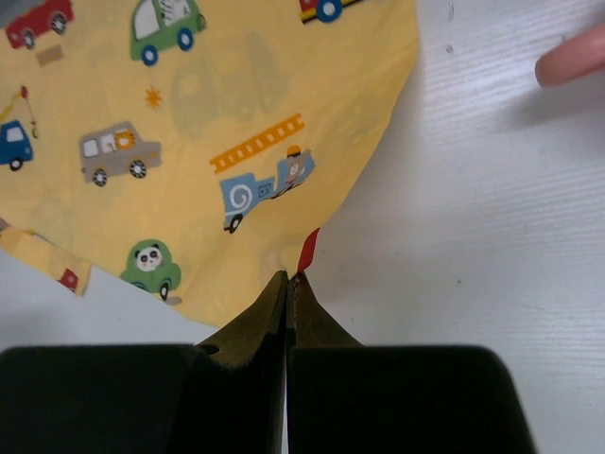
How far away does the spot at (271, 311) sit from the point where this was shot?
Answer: 100mm
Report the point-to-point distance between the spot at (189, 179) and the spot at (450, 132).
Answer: 221mm
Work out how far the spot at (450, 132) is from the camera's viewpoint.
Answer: 247mm
